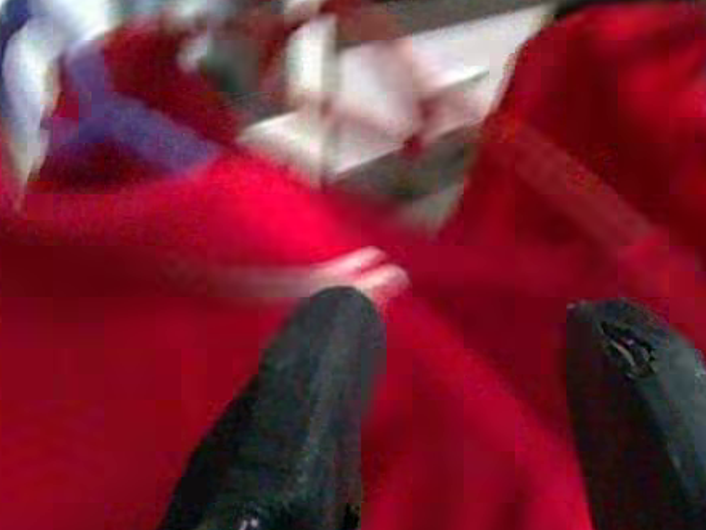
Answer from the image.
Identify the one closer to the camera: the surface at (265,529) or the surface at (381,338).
surface at (265,529)

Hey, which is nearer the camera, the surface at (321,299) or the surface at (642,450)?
surface at (642,450)

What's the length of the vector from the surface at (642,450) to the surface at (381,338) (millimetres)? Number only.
45

